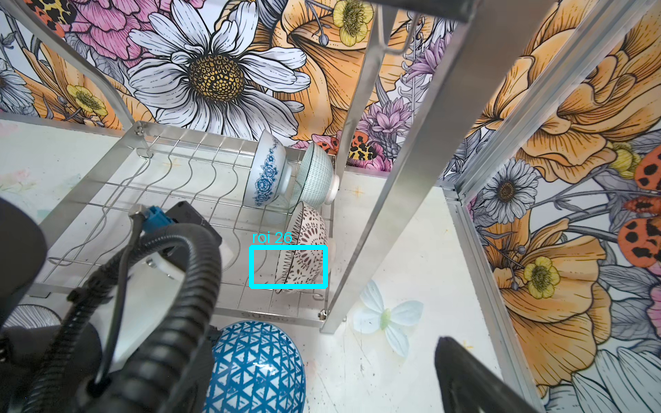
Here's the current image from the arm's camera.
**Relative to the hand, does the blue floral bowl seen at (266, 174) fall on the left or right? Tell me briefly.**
Hmm, left.

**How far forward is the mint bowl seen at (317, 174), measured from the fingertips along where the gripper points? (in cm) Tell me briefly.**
Something like 25.7 cm.

